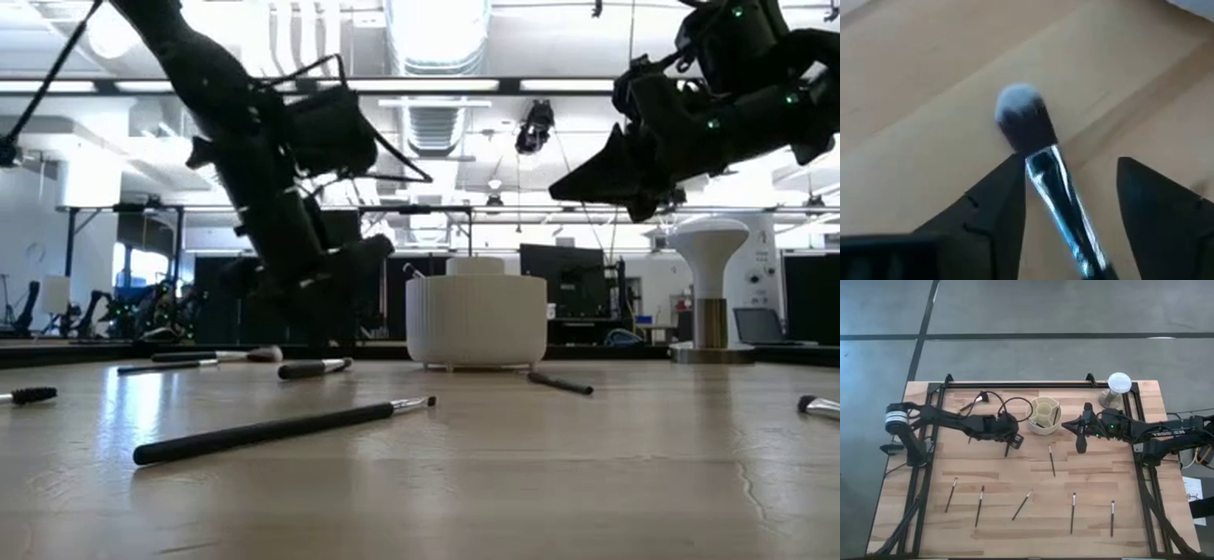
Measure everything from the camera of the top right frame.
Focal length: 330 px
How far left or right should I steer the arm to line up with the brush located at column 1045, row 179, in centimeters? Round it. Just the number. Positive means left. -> 1
